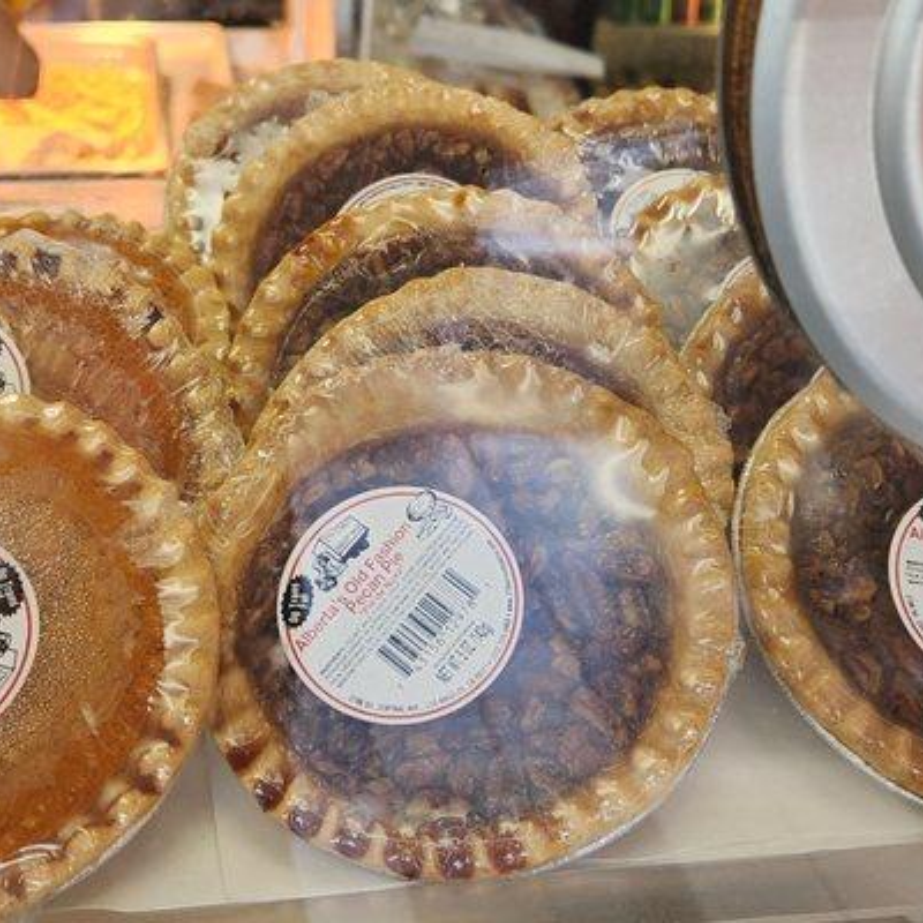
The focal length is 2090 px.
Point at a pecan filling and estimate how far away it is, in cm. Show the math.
Location: (550, 665)
Opposite edges: (319, 781), (638, 522)
Span in the image = sqrt((638 - 319)**2 + (781 - 522)**2) = 411 px
Actual span ~ 16.5 cm
Distance = focal length * actual span / span in the image = 2090 * 16.5 / 411 = 83.9 cm
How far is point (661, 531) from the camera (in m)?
0.843
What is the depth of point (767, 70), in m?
0.601
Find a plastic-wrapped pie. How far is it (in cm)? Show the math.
Location: (467, 614)
Opposite edges: (310, 841), (619, 402)
Span in the image = sqrt((619 - 310)**2 + (841 - 402)**2) = 537 px
Actual span ~ 21.6 cm
Distance = focal length * actual span / span in the image = 2090 * 21.6 / 537 = 84.1 cm
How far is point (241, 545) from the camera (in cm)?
84.1
